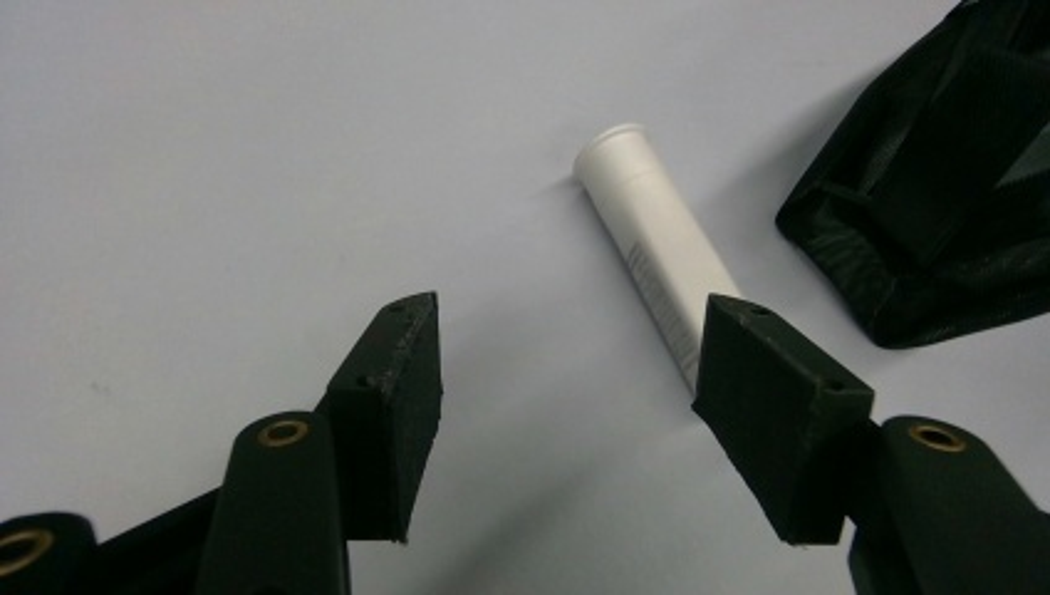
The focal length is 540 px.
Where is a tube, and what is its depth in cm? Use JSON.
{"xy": [652, 254], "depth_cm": 15.3}
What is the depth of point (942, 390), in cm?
15.8
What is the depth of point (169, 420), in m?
0.149
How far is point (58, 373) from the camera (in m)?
0.154
